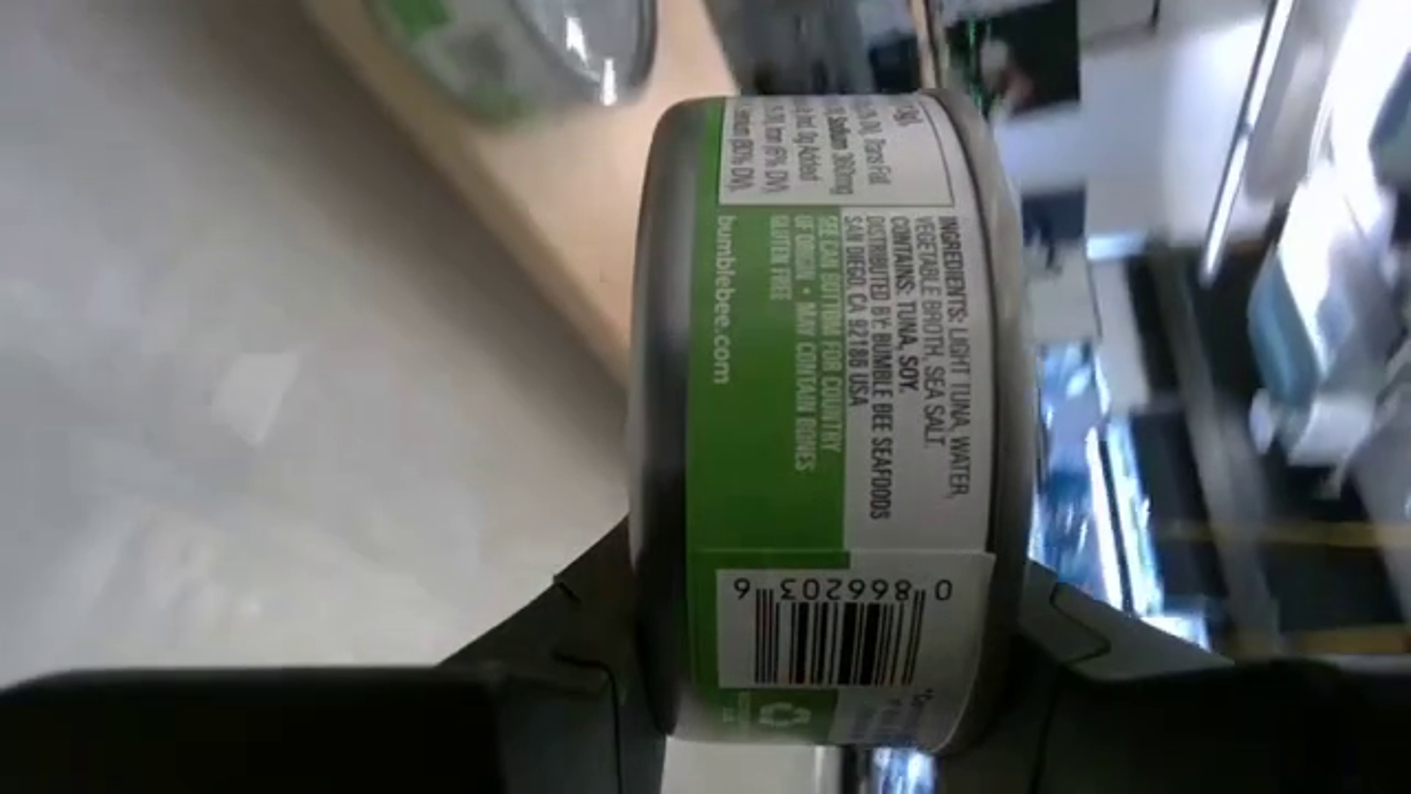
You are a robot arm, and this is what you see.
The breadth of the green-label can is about 4 cm.
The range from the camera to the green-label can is 6 cm.
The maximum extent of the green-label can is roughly 7 cm.
